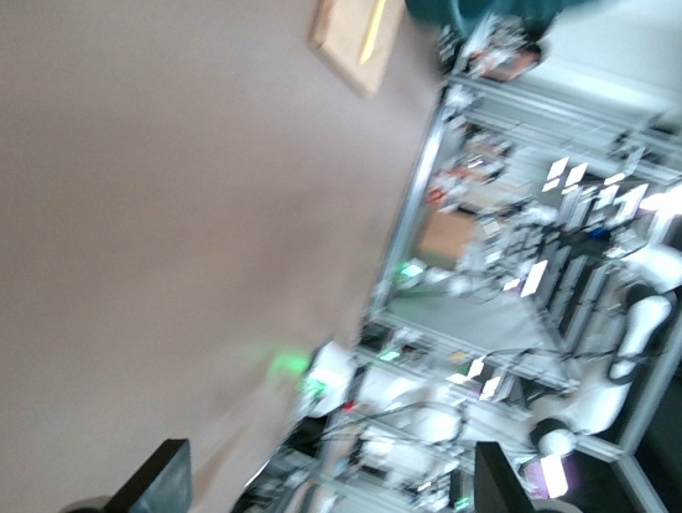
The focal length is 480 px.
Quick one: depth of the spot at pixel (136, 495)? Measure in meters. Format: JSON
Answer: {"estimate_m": 0.117}
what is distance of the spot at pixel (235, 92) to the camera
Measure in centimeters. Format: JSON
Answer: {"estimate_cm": 48.3}
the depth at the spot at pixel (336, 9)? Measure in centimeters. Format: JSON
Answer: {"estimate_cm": 60.3}
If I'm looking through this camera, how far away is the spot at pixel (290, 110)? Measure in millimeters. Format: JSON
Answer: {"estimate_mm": 618}
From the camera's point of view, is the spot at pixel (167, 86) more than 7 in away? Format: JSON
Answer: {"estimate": true}
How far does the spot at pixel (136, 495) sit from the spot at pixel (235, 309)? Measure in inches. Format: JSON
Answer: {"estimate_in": 22.6}
